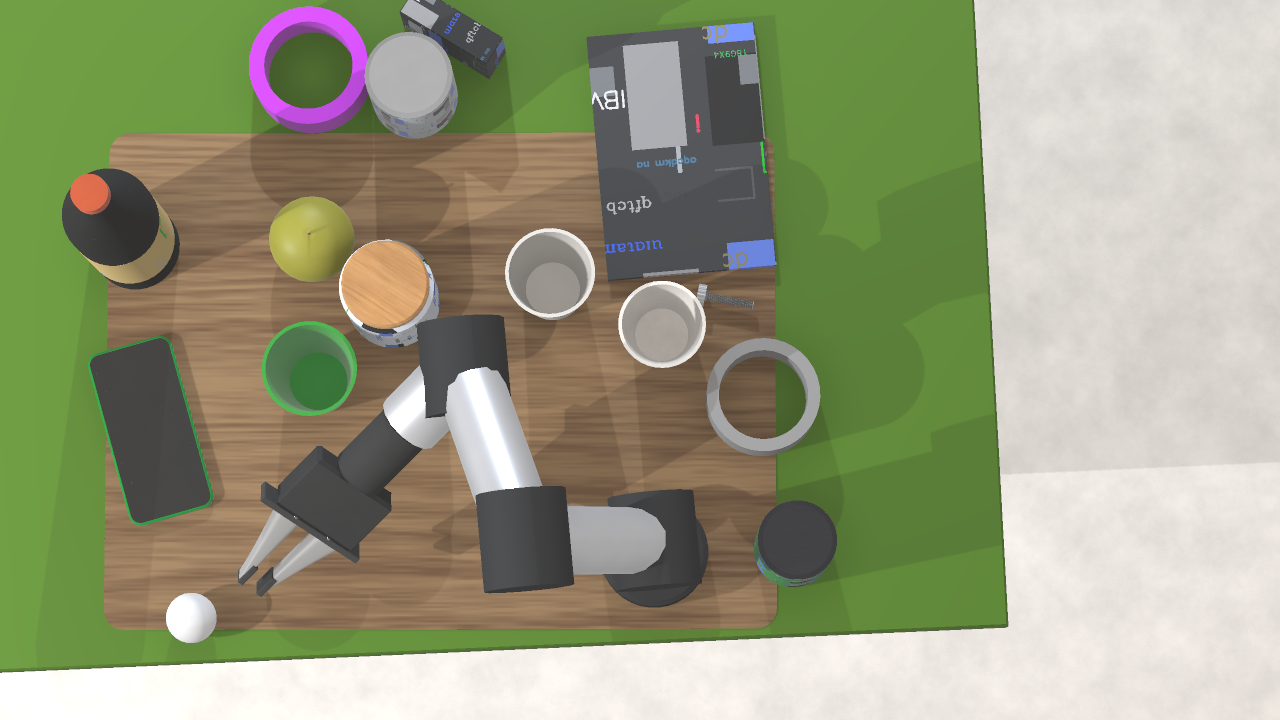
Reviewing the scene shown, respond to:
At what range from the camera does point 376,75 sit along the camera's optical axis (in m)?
3.43

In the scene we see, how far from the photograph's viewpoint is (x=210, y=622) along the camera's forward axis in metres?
3.45

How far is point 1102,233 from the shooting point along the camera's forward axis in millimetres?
4334

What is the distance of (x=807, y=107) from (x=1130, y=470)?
0.92 metres

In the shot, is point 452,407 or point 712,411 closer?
point 452,407

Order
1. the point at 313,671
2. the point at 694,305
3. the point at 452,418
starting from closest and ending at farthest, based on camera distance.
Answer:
the point at 452,418 < the point at 694,305 < the point at 313,671

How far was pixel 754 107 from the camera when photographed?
3525mm

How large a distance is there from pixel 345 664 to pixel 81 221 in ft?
3.57

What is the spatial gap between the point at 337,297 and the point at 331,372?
0.07 metres

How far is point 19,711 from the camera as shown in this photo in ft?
14.03

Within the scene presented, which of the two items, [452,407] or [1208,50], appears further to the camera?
[1208,50]

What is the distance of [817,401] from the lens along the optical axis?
3458mm

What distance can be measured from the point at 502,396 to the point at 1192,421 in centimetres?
127.9

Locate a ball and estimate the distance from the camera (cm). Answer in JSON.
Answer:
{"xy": [191, 618], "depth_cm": 344.2}

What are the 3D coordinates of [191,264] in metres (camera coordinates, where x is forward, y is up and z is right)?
(3.520, 0.083, -0.388)

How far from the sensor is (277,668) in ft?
14.05

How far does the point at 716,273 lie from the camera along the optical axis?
351.9 cm

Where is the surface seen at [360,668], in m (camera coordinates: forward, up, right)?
(4.282, -0.325, -0.294)
